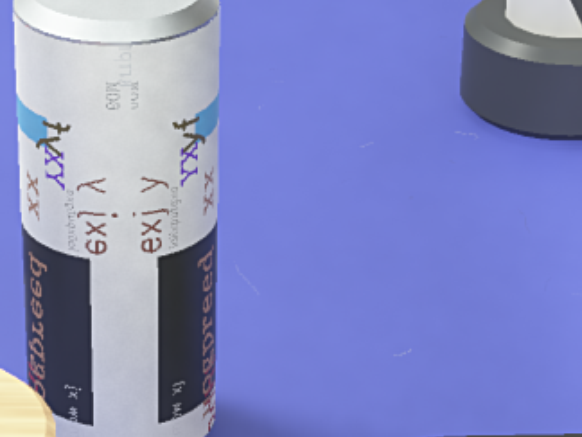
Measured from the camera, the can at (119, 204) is 59.2cm away.
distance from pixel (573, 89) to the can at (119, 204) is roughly 26.9cm
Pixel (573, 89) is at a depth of 81.5cm.
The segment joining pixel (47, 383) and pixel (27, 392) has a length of 15.0cm.
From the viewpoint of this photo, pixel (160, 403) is 62.3cm away.
